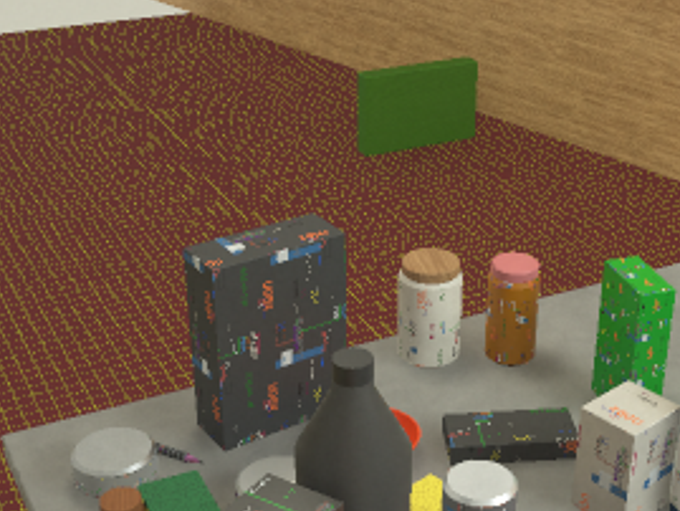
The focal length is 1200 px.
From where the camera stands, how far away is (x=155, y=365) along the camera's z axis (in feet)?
9.352

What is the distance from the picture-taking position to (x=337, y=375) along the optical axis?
2.808 ft

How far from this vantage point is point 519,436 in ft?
4.140

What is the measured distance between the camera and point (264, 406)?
129.7 cm

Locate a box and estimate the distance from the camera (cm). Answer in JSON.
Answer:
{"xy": [625, 456], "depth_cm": 111.4}

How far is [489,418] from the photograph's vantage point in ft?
4.243
